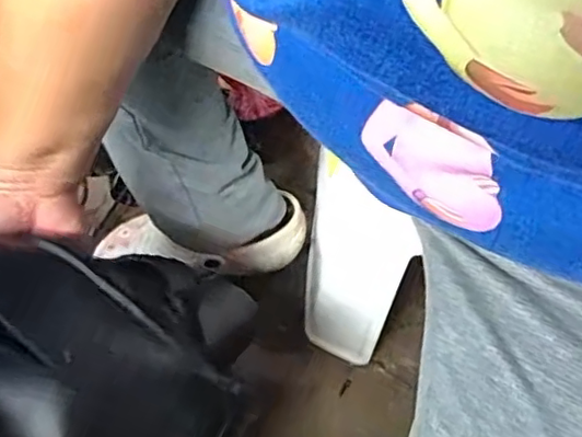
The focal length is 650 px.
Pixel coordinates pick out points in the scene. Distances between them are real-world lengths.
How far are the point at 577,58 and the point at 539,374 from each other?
133mm

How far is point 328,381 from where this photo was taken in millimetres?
646

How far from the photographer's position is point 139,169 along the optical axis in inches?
22.86

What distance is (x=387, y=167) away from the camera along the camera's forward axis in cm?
22.6

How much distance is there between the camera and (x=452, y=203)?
0.714 feet

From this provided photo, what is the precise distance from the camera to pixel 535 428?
210mm

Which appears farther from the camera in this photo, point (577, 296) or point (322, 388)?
point (322, 388)

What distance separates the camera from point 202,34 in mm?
418

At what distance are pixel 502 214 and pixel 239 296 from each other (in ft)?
1.198

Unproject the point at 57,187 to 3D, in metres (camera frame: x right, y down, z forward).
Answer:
(-0.155, -0.021, 0.428)

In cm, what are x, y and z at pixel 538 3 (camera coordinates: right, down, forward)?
(4.7, -4.1, 12.3)

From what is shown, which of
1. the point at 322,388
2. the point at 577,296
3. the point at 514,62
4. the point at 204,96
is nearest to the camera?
the point at 514,62

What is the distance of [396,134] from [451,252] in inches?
4.23

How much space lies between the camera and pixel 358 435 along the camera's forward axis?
621mm

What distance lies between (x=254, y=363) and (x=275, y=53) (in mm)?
452

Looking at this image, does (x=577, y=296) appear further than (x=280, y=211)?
No

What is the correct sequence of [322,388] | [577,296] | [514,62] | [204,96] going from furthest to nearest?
[322,388]
[204,96]
[577,296]
[514,62]

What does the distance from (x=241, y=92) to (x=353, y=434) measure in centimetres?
37.1

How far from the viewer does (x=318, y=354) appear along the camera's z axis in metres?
0.659

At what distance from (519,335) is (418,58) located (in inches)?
4.67

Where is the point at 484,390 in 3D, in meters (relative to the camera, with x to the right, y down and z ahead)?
(0.070, 0.062, 0.237)

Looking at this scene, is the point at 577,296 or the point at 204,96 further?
the point at 204,96

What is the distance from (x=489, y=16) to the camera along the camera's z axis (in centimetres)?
13.4
